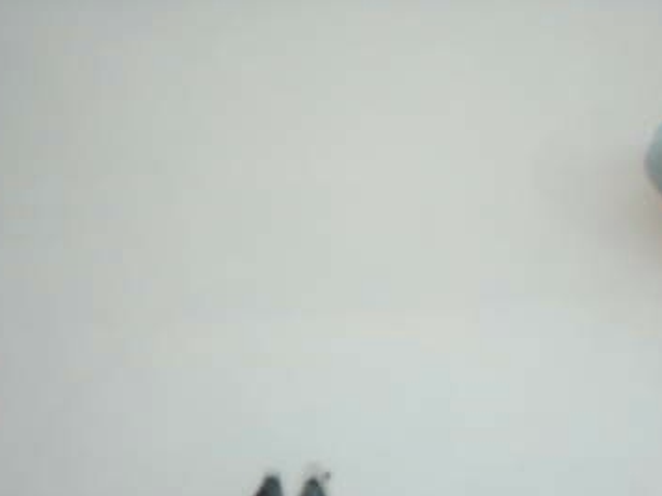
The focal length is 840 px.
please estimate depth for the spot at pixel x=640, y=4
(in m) Roughly 0.506 m.
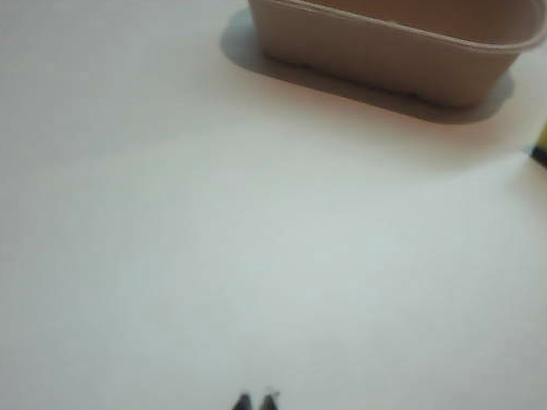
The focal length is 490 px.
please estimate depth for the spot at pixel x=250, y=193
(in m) Roughly 0.242 m.
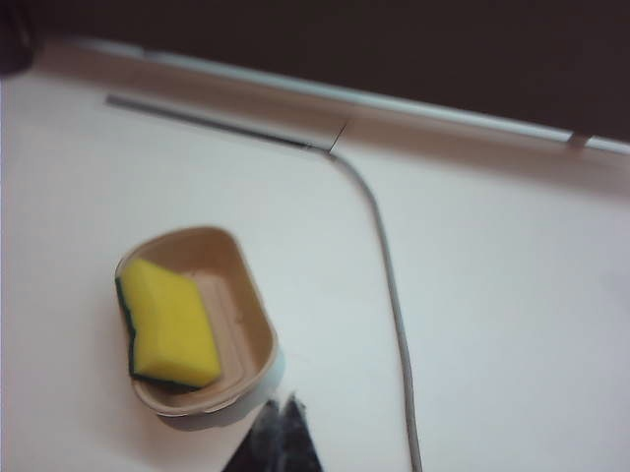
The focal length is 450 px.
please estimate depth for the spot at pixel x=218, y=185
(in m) Roughly 0.571 m.
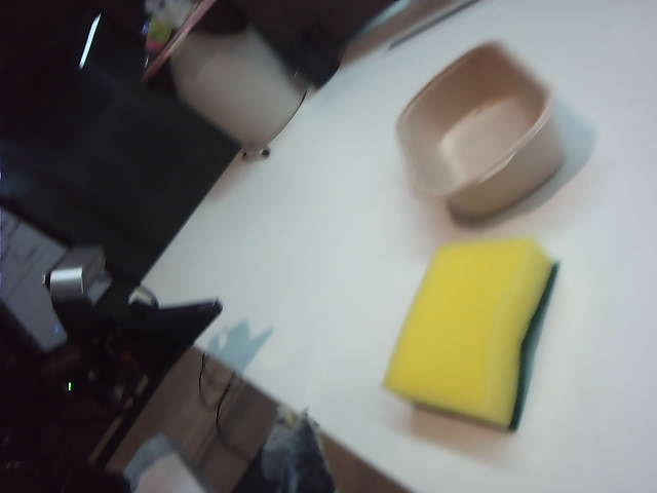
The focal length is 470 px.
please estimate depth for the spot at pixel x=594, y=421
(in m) Roughly 0.205 m.
